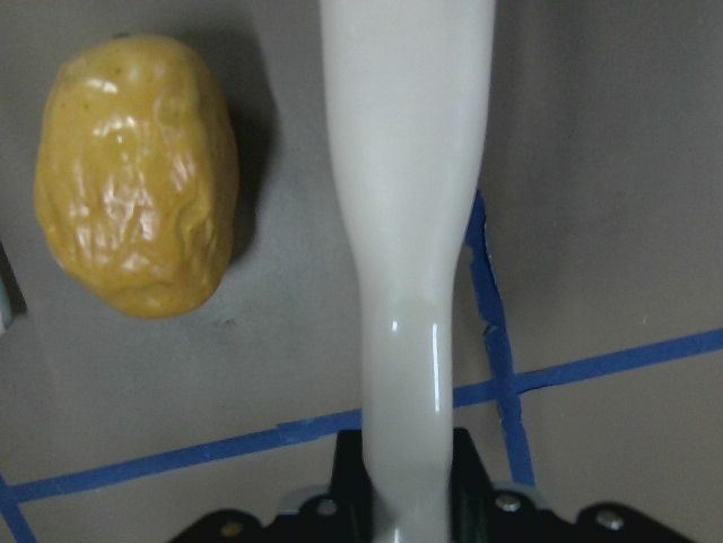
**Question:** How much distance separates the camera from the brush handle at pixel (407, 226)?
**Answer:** The camera is 0.125 m from the brush handle at pixel (407, 226).

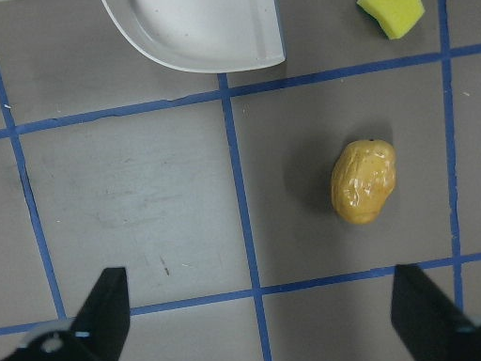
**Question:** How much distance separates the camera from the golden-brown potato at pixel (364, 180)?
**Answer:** The camera is 0.442 m from the golden-brown potato at pixel (364, 180).

